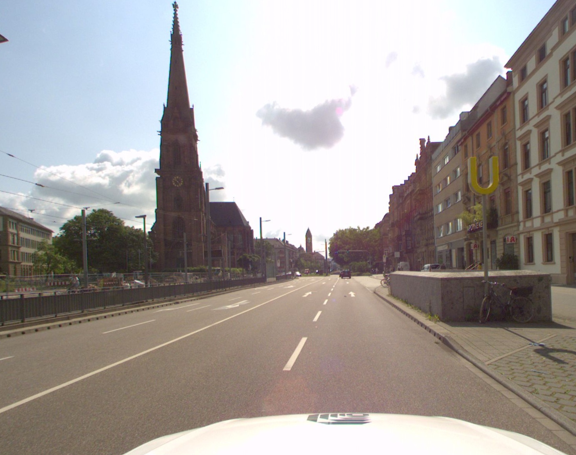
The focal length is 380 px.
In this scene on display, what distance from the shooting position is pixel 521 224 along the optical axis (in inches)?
1080

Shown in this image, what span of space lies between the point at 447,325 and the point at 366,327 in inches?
85.5

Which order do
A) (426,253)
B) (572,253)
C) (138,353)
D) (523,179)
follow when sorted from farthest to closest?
(426,253) → (523,179) → (572,253) → (138,353)

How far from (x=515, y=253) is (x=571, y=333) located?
23.6 meters

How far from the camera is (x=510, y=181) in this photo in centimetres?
2901

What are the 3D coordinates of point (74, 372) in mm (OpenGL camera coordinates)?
(-3365, -2311, -6329)

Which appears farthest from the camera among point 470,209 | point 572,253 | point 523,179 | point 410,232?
point 410,232

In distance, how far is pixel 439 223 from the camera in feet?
169

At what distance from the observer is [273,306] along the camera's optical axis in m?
17.2

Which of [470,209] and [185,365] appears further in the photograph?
[470,209]

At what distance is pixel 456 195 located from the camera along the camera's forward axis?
44.6 meters

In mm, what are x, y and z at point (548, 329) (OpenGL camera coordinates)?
(6094, -2329, -7940)

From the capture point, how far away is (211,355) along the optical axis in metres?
6.94

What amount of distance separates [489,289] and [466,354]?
12.8 feet

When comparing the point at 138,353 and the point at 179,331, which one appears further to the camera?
the point at 179,331

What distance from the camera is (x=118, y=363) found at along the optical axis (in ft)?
22.2

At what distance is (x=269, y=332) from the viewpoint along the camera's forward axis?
31.4 feet

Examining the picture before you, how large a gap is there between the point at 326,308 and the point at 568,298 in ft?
33.8

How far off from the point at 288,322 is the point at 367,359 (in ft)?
18.2

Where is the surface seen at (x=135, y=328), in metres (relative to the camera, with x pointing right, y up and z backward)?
(-4.60, -3.11, -12.05)

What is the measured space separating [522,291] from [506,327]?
5.49 feet

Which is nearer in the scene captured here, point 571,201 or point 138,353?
point 138,353

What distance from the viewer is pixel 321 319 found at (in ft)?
39.0
